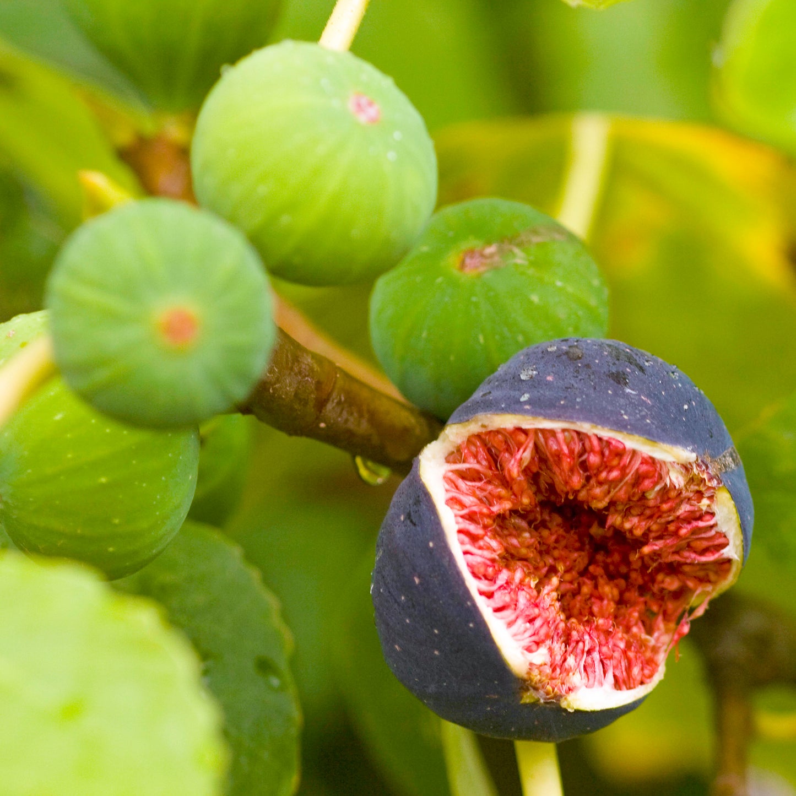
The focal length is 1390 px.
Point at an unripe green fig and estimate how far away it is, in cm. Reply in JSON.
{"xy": [315, 163], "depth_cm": 15.6}
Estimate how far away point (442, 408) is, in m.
0.21
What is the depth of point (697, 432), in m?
0.18
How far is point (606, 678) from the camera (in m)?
0.19
